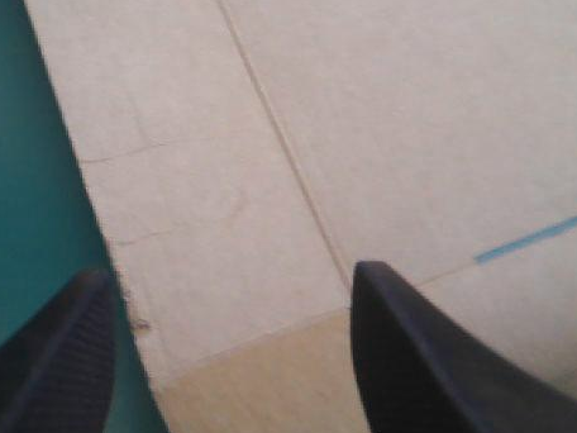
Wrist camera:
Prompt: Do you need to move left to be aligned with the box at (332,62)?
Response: no

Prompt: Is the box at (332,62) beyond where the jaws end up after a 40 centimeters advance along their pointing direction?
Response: no

